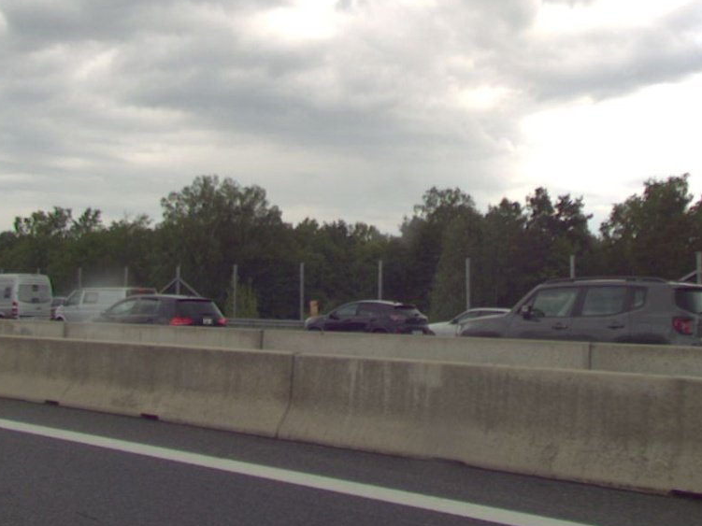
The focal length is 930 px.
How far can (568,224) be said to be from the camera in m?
77.1

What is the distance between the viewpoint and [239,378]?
9405 mm

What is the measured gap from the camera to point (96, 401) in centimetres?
1086

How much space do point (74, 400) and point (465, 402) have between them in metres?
5.55

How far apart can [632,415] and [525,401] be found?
0.87 metres

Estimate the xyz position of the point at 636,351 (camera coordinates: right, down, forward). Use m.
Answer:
(3.43, 1.04, 11.22)

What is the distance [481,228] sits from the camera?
79692 mm

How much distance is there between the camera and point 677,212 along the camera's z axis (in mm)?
69021

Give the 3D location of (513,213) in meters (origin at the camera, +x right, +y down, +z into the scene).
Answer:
(13.13, -3.87, 75.02)

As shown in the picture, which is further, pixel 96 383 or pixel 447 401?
pixel 96 383

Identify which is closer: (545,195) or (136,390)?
(136,390)

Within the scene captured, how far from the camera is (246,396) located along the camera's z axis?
30.5 ft

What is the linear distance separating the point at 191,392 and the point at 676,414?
5233 mm

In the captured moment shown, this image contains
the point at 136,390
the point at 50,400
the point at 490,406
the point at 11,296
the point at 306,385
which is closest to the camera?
the point at 490,406

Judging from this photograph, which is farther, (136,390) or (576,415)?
(136,390)

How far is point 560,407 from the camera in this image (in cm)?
704

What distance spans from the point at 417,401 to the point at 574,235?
69.6m

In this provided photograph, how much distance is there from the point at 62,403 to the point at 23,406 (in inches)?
33.9

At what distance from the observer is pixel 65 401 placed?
443 inches

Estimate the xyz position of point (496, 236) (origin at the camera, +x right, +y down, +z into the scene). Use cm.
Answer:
(1183, -204, 7547)

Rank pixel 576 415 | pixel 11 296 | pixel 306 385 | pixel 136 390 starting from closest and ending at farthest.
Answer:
pixel 576 415 < pixel 306 385 < pixel 136 390 < pixel 11 296

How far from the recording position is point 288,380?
8978 mm

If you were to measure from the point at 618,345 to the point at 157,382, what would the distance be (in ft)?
18.1
